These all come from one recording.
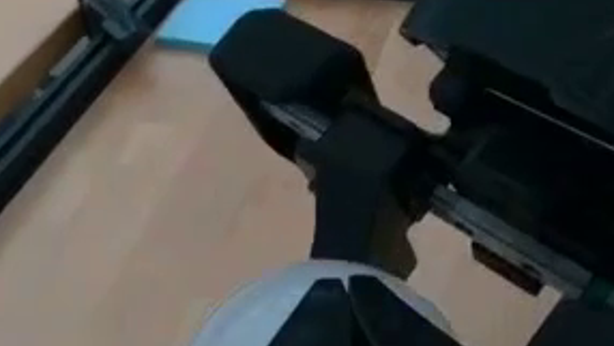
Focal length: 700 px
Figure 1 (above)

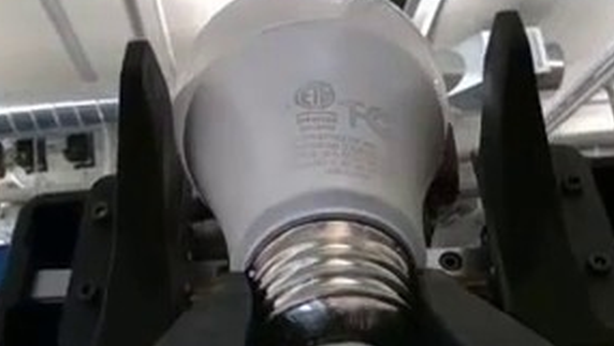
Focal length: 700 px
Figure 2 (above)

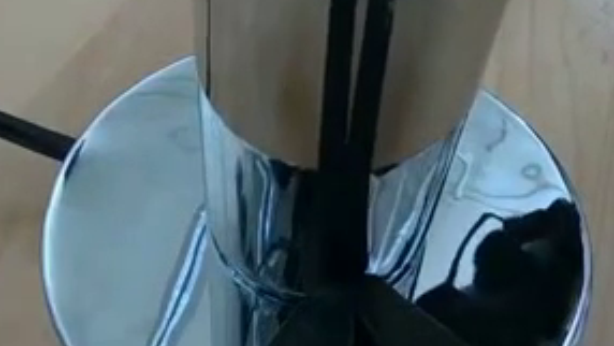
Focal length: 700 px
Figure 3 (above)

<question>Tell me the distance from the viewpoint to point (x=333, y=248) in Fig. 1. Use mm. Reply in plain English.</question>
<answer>The distance between the lens and point (x=333, y=248) in Fig. 1 is 175 millimeters.</answer>
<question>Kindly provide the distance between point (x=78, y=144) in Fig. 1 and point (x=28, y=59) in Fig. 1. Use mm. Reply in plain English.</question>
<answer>As the crow flies, point (x=78, y=144) in Fig. 1 to point (x=28, y=59) in Fig. 1 is 109 millimeters.</answer>
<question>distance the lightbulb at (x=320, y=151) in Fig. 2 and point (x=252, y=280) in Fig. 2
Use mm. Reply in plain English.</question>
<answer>The actual distance between the lightbulb at (x=320, y=151) in Fig. 2 and point (x=252, y=280) in Fig. 2 is close to 26 millimeters.</answer>
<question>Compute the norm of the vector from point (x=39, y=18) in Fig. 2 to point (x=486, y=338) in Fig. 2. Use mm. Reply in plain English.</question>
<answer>As the crow flies, point (x=39, y=18) in Fig. 2 to point (x=486, y=338) in Fig. 2 is 3665 millimeters.</answer>
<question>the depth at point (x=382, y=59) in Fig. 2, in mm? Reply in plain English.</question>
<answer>Point (x=382, y=59) in Fig. 2 lies at roughly 133 millimeters from the camera.</answer>
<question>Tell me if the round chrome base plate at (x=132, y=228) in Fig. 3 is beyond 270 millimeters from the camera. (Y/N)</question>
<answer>N</answer>
